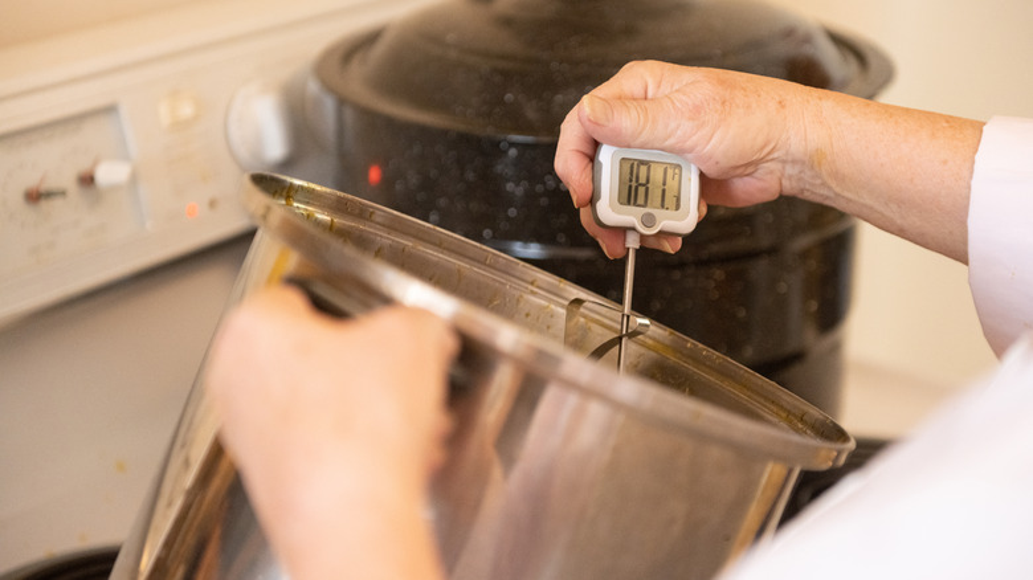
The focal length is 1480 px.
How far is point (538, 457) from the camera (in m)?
0.61
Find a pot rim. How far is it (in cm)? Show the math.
Location: (530, 348)
Opposite edges: (244, 200), (842, 460)
Span in the image = √((842 - 244)² + (460 - 200)²) = 652 px
True span ≈ 27.0 cm
Distance = focal length × true span / span in the image = 1480 × 27.0 / 652 = 61.3 cm
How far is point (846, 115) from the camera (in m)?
0.84
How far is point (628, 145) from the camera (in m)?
0.80
